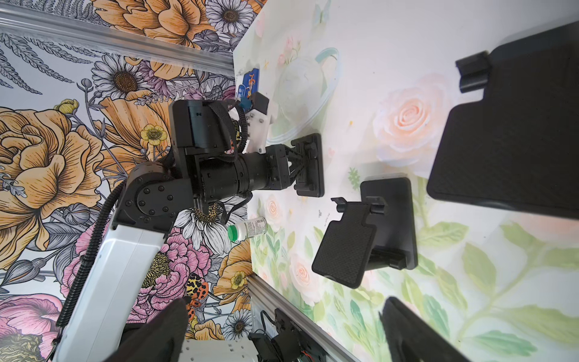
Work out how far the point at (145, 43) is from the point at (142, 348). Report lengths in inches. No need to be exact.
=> 29in.
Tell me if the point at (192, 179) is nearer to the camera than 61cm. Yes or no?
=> Yes.
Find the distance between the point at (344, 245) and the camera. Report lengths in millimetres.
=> 238mm.
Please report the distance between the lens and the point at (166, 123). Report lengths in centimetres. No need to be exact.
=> 62cm.
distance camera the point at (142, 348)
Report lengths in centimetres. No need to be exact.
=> 6cm.
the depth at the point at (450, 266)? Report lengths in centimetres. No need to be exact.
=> 24cm.
